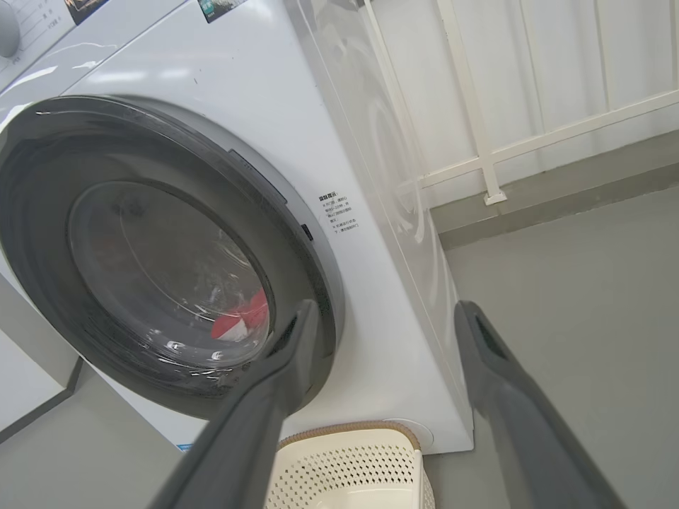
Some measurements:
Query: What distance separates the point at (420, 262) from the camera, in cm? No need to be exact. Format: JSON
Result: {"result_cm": 54}
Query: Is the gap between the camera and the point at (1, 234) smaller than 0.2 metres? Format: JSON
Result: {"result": false}
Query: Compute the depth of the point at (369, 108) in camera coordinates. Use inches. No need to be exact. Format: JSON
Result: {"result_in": 20}
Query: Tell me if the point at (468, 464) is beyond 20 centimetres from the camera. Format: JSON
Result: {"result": true}
